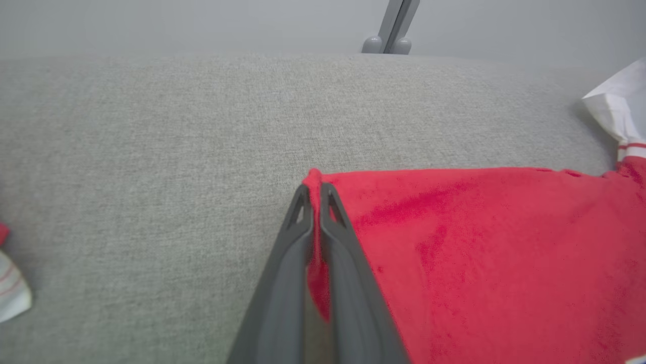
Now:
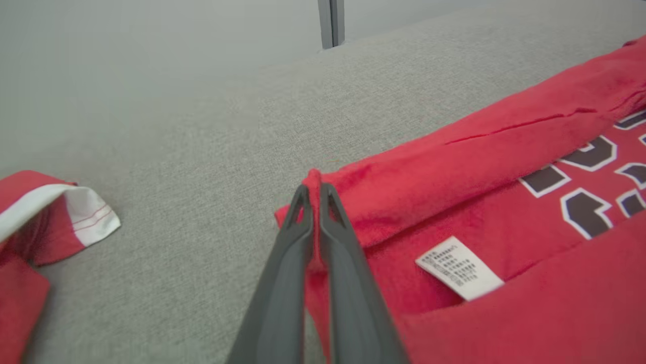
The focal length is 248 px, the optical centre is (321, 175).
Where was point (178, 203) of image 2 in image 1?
[134, 296]
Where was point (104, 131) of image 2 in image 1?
[70, 74]
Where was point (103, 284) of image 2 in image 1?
out of view
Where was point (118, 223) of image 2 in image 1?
[27, 303]
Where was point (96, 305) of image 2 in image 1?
out of view
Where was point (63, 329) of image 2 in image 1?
out of view
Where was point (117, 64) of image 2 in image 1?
out of view
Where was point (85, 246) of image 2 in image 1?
out of view
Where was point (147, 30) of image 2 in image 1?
out of view
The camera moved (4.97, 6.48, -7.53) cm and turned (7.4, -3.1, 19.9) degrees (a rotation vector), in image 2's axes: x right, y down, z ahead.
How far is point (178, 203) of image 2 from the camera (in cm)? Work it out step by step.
Same point in image 1: (134, 296)
Lens distortion: small
Corrected for the turn = (134, 296) rotated by (-7.4, 3.1, -19.9) degrees = (198, 392)
Disparity in y = 392 − 203 = 189 px
Pixels from centre = 392 − 175 = 217 px
Depth = (focal length × move down − pixels from centre × move ahead) ÷ disparity = (248 × 6.48 − 217 × (-7.53)) ÷ 189 = (1607.04 − (-1634.01)) ÷ 189 = 3241.05 ÷ 189 = 17.1 cm
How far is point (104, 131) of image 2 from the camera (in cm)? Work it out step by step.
Same point in image 1: (70, 74)
Lens distortion: too large to triangulate
Depth ≈ 27.1 cm
